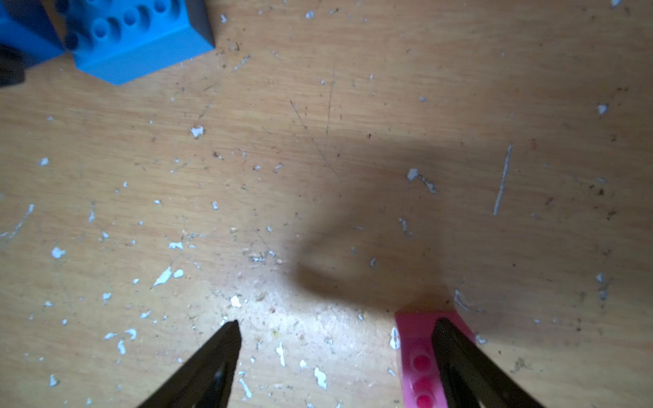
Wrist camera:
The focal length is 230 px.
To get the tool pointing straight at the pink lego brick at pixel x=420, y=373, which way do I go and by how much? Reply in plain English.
0.037 m right and 0.014 m down should do it.
